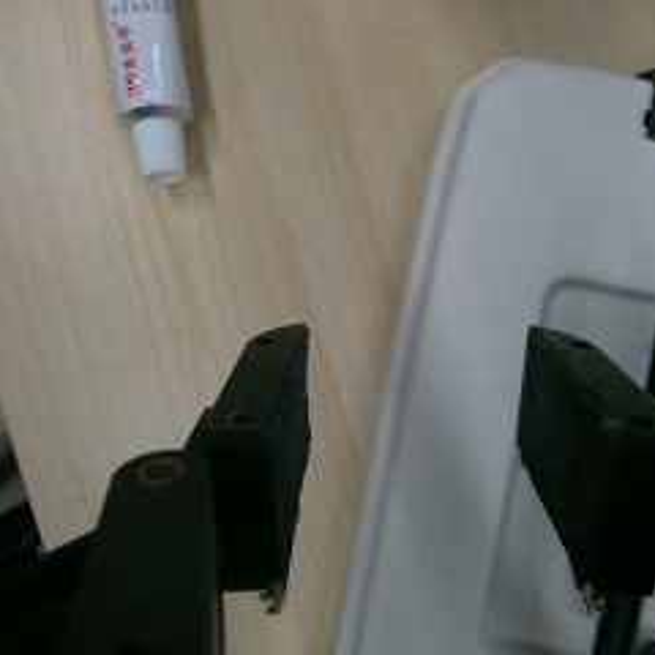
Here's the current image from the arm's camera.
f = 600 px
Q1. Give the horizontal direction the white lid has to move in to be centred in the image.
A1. Right.

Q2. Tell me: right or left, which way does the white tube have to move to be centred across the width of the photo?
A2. Right.

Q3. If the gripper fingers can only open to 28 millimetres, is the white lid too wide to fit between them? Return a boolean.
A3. False

